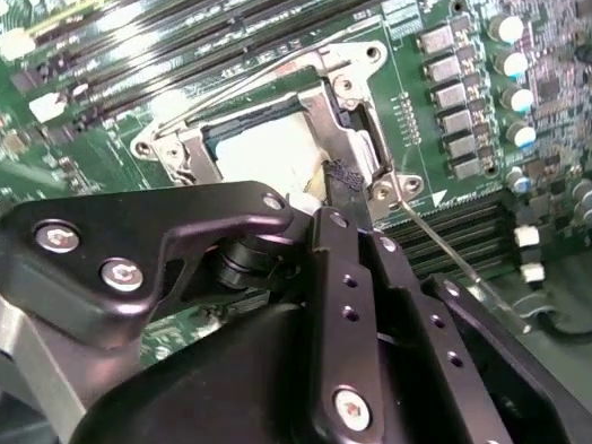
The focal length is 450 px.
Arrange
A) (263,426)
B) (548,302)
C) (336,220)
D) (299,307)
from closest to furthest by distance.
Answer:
(263,426) < (299,307) < (336,220) < (548,302)

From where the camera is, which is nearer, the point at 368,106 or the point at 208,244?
the point at 208,244

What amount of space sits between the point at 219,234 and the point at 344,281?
30 mm

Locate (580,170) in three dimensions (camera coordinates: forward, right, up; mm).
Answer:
(180, 116, 21)

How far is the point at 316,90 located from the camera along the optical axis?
14.8 cm

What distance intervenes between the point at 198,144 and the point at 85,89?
43 mm

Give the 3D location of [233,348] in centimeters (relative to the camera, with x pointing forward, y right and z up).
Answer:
(7.5, -1.0, -2.1)

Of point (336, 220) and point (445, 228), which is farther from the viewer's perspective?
point (445, 228)

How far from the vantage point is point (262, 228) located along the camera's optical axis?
0.109 metres

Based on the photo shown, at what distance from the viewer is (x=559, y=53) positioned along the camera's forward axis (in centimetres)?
15.7

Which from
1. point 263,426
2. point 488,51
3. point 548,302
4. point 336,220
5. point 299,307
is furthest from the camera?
point 548,302

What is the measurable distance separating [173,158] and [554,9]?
146mm

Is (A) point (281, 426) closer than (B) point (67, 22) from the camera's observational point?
Yes

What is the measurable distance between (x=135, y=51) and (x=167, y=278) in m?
0.094

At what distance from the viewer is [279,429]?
0.214 feet

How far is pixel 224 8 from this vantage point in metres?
0.147

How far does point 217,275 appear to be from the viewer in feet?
0.367

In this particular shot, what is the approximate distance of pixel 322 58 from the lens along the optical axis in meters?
0.156

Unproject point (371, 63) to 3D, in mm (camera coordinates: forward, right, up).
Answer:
(157, 27, 56)

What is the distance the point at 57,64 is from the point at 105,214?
9.5 cm

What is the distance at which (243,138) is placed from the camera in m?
0.165

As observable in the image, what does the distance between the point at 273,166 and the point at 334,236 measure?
0.063m

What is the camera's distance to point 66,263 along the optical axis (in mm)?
69
